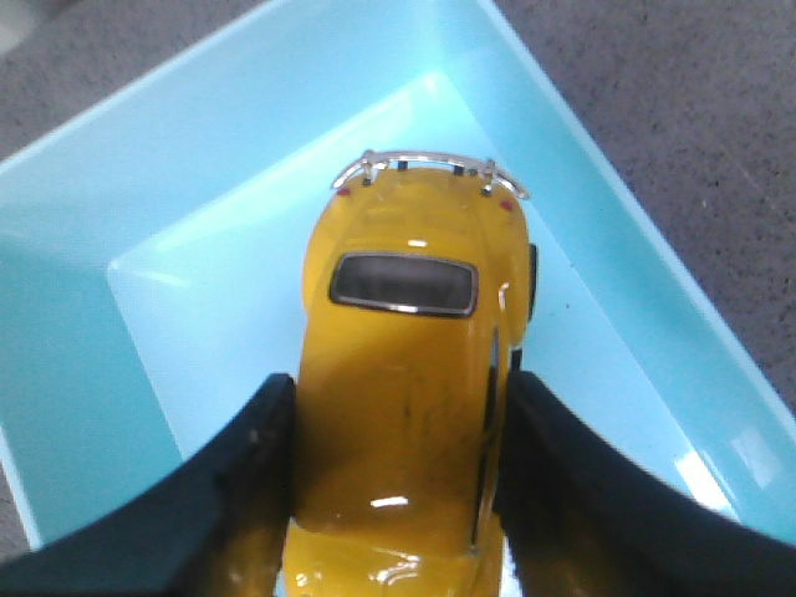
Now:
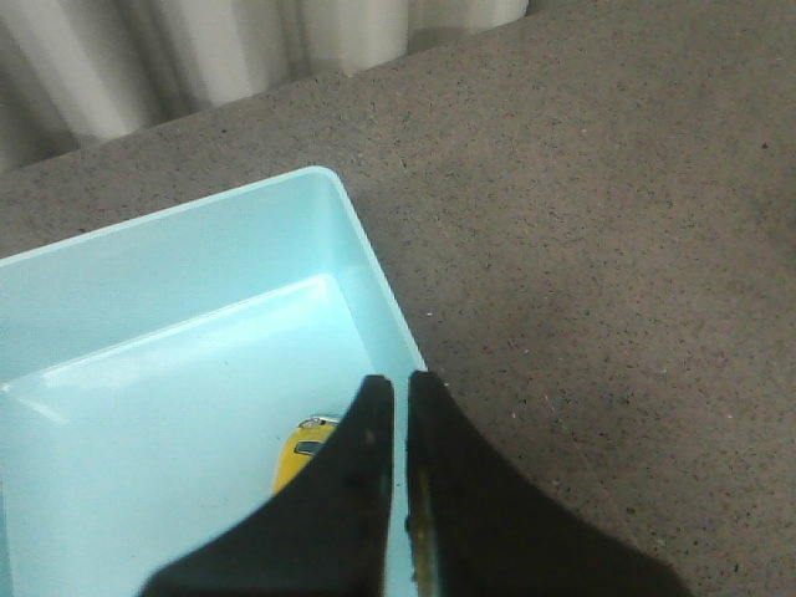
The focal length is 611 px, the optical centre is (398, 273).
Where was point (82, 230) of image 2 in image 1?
[140, 76]
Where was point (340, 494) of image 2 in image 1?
on the gripper
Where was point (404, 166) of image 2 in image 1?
out of view
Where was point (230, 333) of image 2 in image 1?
[336, 169]
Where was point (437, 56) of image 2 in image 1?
out of view
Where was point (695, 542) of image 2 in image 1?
out of view
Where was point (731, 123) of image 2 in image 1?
out of view
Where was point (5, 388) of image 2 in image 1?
[114, 266]
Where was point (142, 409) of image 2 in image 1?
[261, 269]
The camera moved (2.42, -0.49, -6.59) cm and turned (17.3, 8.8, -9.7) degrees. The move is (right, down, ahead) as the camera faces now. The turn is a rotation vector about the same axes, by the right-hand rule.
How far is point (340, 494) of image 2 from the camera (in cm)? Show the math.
In image 1: it moves with the camera, so can't triangulate
Depth ~ 7.1 cm
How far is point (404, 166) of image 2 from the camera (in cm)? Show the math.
In image 1: out of view, so can't triangulate
Depth ~ 45.4 cm
